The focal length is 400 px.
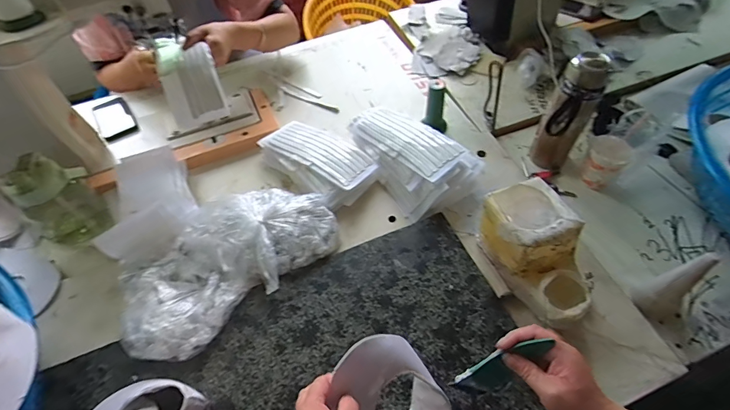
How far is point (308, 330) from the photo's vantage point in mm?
617

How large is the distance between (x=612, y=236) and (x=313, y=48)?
0.835 metres

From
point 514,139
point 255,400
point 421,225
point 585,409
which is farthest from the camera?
point 514,139

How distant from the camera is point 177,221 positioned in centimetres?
68.4

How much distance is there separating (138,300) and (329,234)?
317mm

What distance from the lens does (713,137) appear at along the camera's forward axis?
2.035 feet

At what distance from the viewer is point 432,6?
114.9 centimetres

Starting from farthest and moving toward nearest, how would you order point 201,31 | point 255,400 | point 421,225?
1. point 201,31
2. point 421,225
3. point 255,400

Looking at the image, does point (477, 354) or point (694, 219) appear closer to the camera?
point (477, 354)

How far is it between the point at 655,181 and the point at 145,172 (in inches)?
39.80

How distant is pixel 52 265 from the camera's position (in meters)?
0.729

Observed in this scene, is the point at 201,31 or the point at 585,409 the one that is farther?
the point at 201,31

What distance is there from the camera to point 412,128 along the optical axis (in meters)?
0.776

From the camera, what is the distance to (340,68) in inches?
40.33

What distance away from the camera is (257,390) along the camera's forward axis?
571 millimetres

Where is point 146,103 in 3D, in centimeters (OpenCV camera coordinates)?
(-54.1, -25.1, 98.4)

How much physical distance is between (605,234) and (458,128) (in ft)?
1.201

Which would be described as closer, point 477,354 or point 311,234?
point 477,354

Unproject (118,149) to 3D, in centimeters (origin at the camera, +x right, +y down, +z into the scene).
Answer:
(-56.0, -12.7, 90.2)

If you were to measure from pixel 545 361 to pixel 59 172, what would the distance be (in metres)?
0.798

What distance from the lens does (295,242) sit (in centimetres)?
67.4

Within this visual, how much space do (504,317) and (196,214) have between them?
542 mm

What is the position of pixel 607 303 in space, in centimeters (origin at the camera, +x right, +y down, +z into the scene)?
(39.0, 15.8, 63.2)
